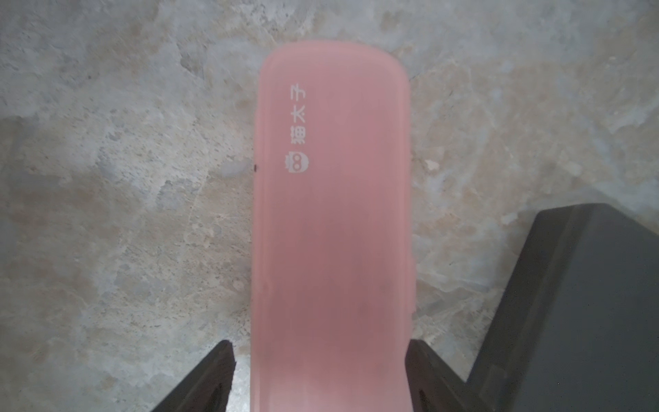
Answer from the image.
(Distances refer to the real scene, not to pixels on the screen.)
The straight-line distance between the spot at (415, 126) and the spot at (545, 243) is 8.8 cm.
Relative to the camera, the spot at (508, 285) is deeper than the spot at (213, 398) by 5.1 cm.
Seen from the camera, the spot at (545, 243) lies at a depth of 11.9 cm.
In camera coordinates, the spot at (409, 337) has a depth of 12.3 cm.
distance from the spot at (518, 243) to the spot at (409, 337) is roughly 8.0 cm
The spot at (288, 226) is at a depth of 12.0 cm.
